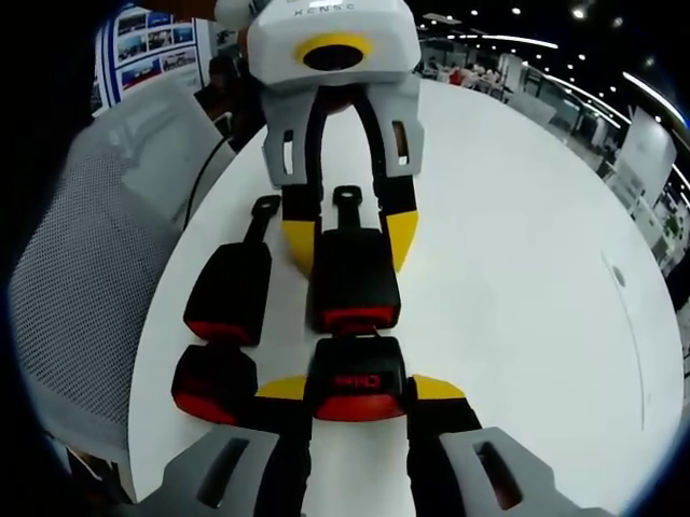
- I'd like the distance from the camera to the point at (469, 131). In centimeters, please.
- It's about 40.8 cm away.
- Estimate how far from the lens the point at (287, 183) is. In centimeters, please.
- 13.5 cm.
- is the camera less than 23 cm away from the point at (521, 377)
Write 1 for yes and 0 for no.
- 1
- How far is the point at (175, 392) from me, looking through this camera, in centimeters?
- 9.3 cm, roughly.
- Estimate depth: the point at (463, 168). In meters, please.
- Around 0.292 m.
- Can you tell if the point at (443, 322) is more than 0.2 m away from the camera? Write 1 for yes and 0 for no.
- 0
